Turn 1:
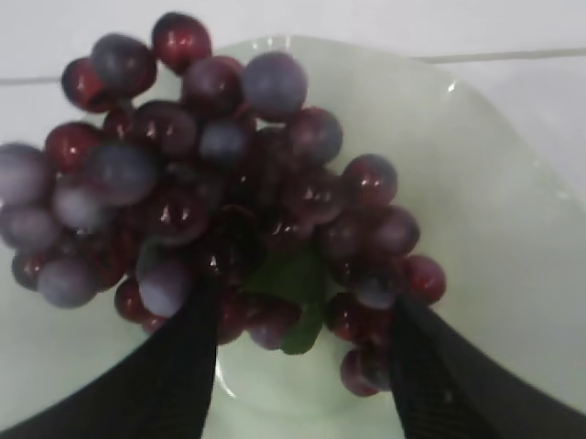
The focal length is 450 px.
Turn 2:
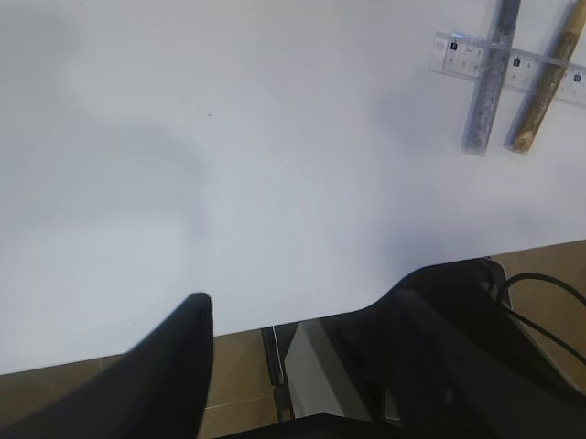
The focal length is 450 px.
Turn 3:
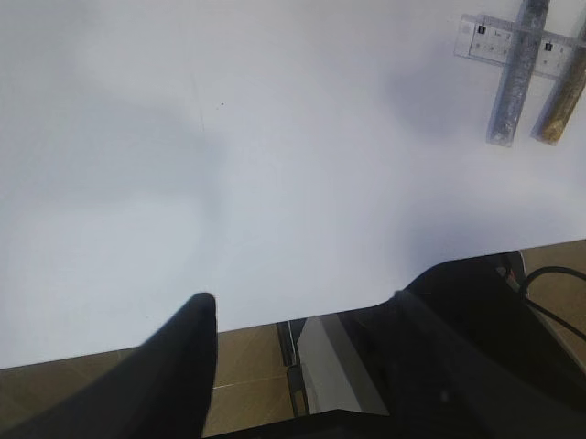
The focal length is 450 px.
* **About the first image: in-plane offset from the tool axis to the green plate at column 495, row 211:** 7.9 centimetres to the right / 0.5 centimetres up
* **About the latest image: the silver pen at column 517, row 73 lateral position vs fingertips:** 15.5 centimetres to the right
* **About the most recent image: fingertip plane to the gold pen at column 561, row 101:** 23.1 centimetres
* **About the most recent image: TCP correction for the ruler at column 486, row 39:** 13.3 centimetres to the right / 6.7 centimetres up
